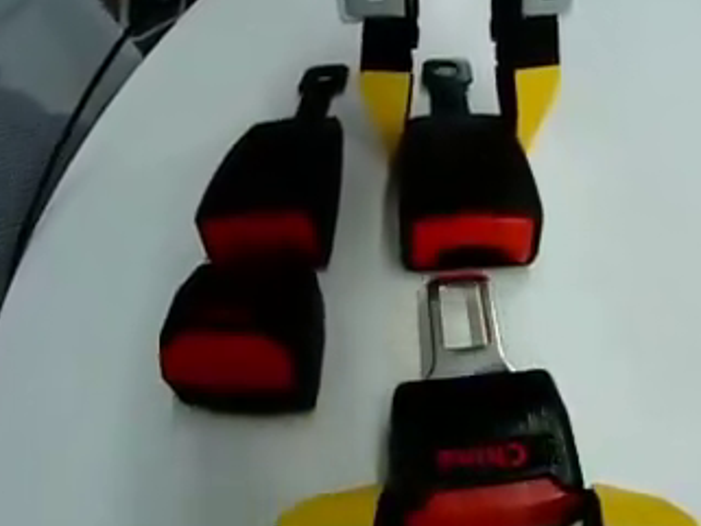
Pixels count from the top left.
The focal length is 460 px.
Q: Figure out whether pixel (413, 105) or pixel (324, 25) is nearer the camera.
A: Pixel (413, 105).
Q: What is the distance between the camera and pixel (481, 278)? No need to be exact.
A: Close to 17 cm.
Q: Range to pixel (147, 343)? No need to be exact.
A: I'd estimate 18 cm.
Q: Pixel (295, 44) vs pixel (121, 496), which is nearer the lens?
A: Closer: pixel (121, 496)
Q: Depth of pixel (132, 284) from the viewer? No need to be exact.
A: I'd estimate 20 cm.
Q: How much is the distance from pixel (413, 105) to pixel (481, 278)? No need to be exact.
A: About 12 cm, straight-line.
